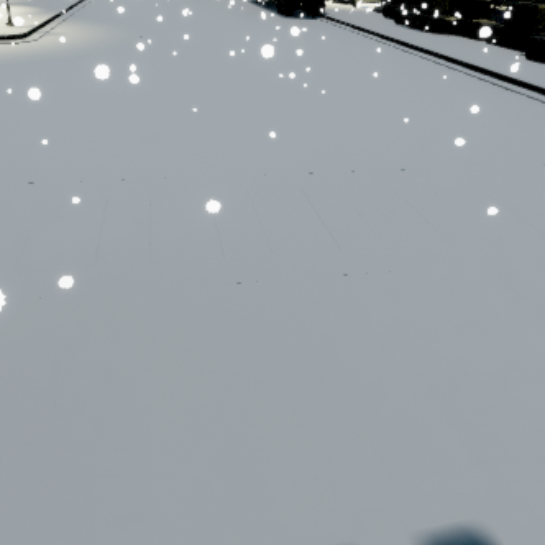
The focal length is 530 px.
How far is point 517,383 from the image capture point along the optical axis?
4.59 meters

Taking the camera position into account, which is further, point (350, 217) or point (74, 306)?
point (350, 217)

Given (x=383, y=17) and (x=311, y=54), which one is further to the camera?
(x=383, y=17)

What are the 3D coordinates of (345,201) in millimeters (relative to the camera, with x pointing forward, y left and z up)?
(7530, -1052, 1070)

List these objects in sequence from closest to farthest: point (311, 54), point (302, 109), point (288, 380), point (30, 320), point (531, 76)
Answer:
point (288, 380) < point (30, 320) < point (302, 109) < point (531, 76) < point (311, 54)

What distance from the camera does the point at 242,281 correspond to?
5652mm

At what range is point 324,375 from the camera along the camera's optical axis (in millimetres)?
4551

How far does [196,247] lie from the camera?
6217mm

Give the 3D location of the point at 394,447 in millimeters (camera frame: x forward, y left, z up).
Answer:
(4006, -862, -1189)

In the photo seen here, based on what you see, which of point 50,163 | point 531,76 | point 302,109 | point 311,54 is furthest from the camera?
point 311,54

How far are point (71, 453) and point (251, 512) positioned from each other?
50.6 inches

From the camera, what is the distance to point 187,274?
18.7 feet

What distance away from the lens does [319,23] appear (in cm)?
2847

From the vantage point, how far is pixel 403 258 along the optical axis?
6.22 meters

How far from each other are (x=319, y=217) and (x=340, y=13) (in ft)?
97.8

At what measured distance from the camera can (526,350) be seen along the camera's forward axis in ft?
16.3

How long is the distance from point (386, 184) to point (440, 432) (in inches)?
188

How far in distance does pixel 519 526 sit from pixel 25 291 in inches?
179

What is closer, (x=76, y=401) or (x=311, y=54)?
(x=76, y=401)

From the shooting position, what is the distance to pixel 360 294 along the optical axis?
18.2 ft

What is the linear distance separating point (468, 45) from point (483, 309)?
64.3 feet

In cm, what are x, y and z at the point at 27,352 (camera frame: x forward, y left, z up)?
(460, 207, -63)

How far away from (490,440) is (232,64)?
1487cm
